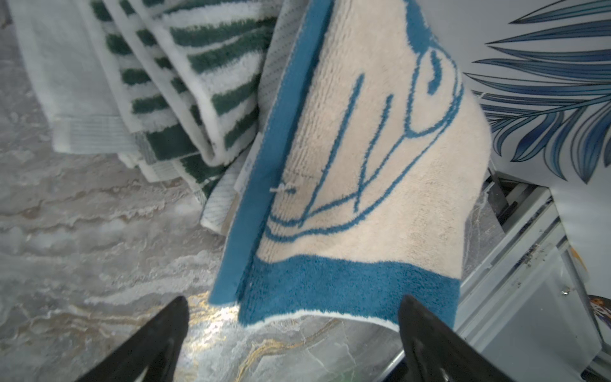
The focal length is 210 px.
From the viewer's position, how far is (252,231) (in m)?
0.121

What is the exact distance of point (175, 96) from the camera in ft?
0.358

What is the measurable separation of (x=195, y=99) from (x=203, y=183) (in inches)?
2.52

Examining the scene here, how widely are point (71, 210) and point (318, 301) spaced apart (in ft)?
0.576

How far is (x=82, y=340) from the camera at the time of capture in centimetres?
15.3

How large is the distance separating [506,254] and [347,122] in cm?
27.7

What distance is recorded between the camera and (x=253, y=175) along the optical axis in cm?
11.2

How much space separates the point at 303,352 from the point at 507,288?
25.4cm

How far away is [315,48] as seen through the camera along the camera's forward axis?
0.327ft

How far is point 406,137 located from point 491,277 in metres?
0.232

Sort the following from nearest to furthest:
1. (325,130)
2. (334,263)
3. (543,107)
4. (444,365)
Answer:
1. (444,365)
2. (325,130)
3. (334,263)
4. (543,107)

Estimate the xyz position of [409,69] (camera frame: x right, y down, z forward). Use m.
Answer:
(0.061, -0.061, 0.117)

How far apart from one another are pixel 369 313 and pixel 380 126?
0.408 feet

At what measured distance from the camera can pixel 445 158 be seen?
148 millimetres

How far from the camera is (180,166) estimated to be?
5.60 inches

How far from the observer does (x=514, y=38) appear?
0.164m

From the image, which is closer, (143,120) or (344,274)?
(143,120)

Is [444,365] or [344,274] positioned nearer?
[444,365]

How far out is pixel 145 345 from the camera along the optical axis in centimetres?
6.6

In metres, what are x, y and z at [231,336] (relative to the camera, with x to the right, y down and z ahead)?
(-0.056, 0.117, 0.180)

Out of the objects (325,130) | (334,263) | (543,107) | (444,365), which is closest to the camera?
(444,365)

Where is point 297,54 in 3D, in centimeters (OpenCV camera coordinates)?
(0.0, -5.8, 9.9)
